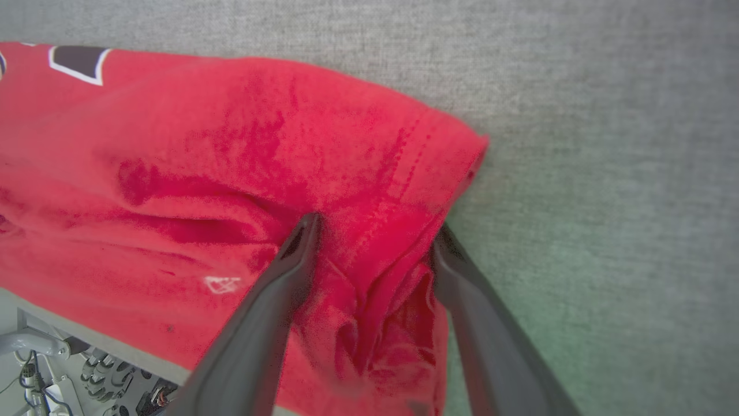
Input: If you stretched a string from the spot at (x=188, y=134) straight to the spot at (x=242, y=238), how long would it be?
Output: 4.1 cm
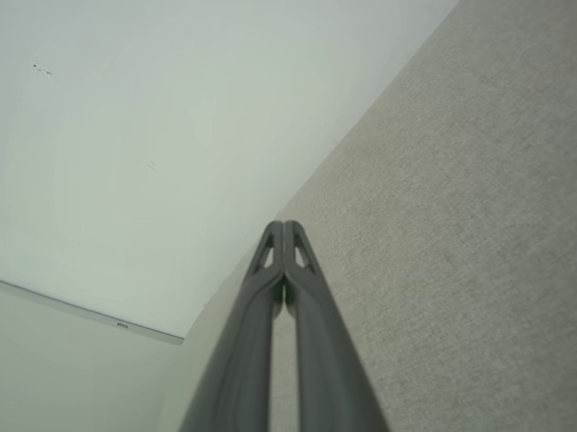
Input: If you stretched a string from the spot at (x=470, y=394) straight to the spot at (x=482, y=48), how long would it be?
Output: 26.0 cm
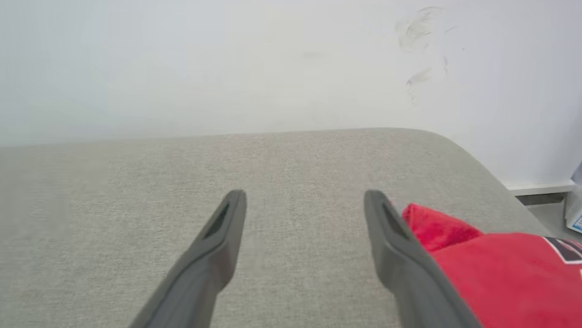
Input: If you stretched a string from the spot at (x=485, y=258) straight to the spot at (x=546, y=58), how long would it be?
Output: 58.8 cm
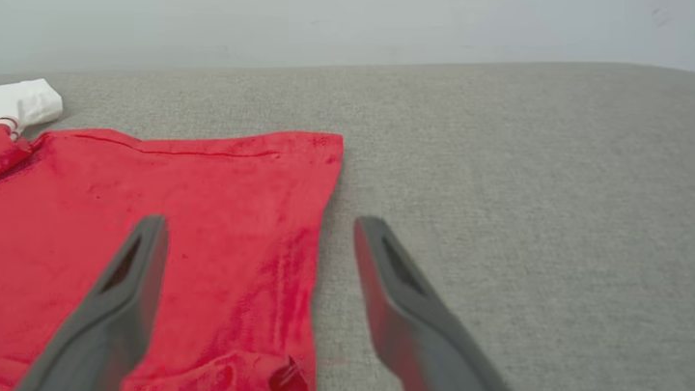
Input: If you stretched a string from the spot at (x=570, y=29) straight to the spot at (x=581, y=298), how long would it be?
Output: 42.6 cm
